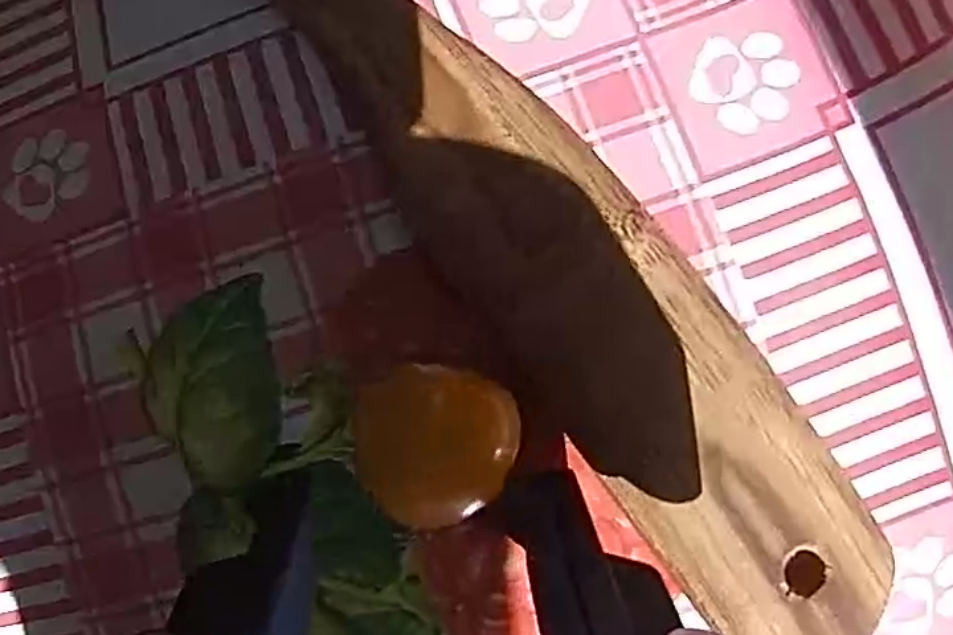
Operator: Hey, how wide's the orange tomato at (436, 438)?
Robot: 0.024 m
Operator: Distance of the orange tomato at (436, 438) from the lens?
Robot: 0.114 m
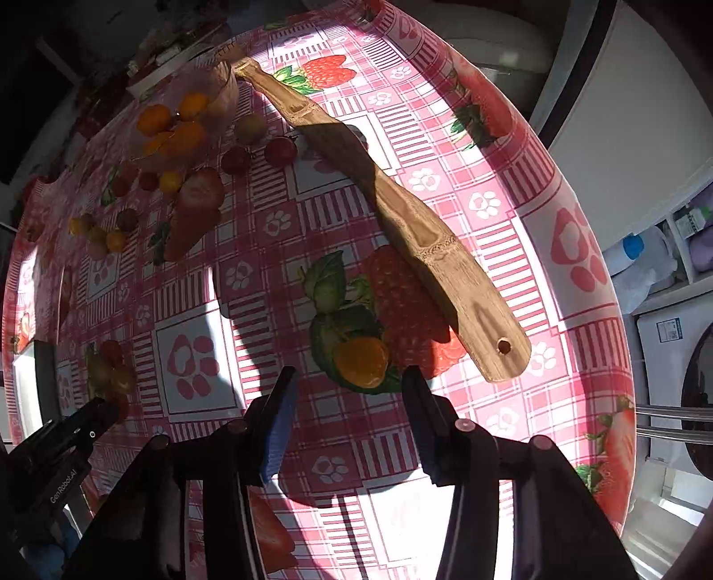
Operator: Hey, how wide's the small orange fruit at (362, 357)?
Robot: 0.027 m
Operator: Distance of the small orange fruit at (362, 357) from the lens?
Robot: 0.133 m
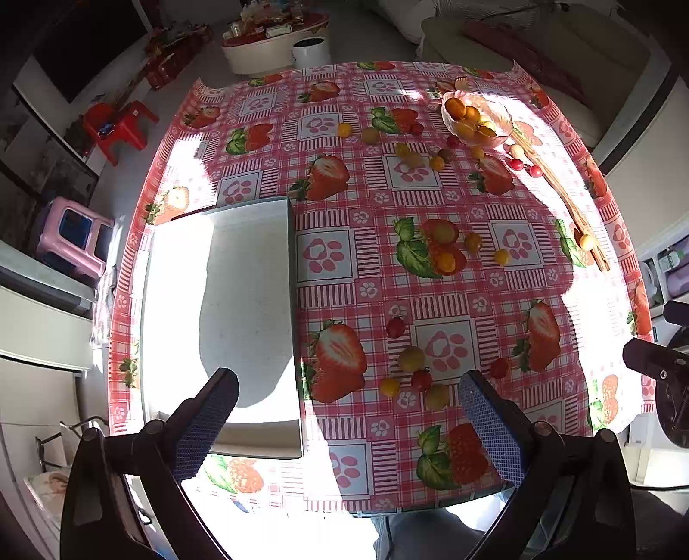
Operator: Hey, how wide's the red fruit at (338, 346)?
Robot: 0.048 m
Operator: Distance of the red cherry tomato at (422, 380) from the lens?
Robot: 0.259 m
